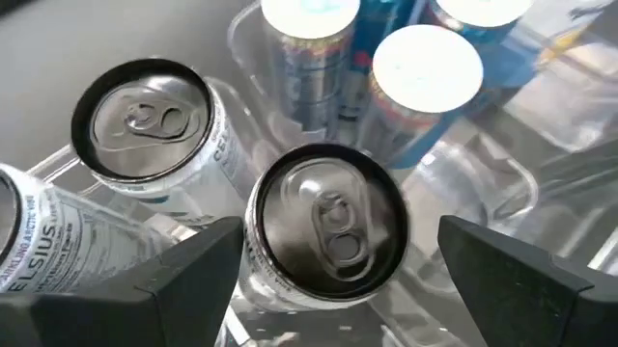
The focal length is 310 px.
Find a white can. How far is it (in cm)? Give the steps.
Location: (157, 144)
Edge pixels: (139, 199), (201, 78)
Size in the image = sqrt((201 - 139)^2 + (199 - 78)^2) = 136 px
Actual size ≈ 5.3 cm
Distance from the camera = focal length * actual size / size in the image = 310 * 5.3 / 136 = 12.1 cm
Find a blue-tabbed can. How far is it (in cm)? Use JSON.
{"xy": [310, 24], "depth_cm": 16.3}
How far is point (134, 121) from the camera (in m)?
0.120
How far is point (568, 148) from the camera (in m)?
0.292
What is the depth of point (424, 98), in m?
0.149
